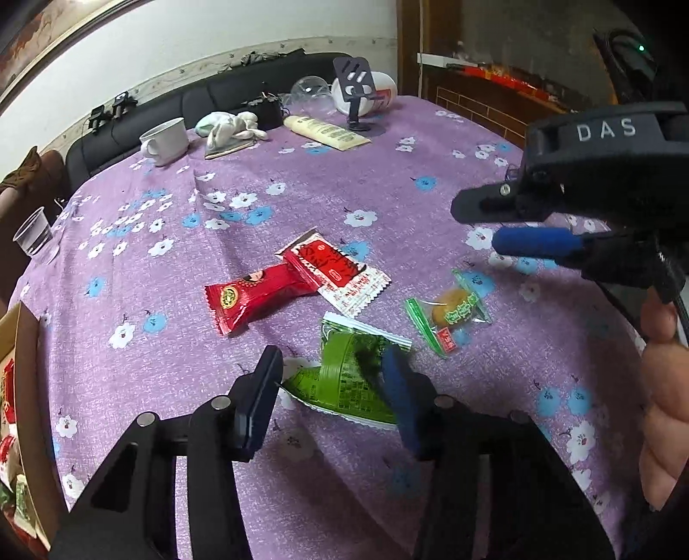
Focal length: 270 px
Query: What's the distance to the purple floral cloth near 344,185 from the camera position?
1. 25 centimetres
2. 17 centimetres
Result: 1
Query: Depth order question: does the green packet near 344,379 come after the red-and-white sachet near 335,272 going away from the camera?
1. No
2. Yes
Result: 1
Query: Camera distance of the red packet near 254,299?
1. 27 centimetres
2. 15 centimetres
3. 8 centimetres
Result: 2
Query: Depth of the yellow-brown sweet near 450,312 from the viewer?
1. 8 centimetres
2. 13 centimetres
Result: 2
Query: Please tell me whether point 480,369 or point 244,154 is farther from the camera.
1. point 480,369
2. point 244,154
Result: 2
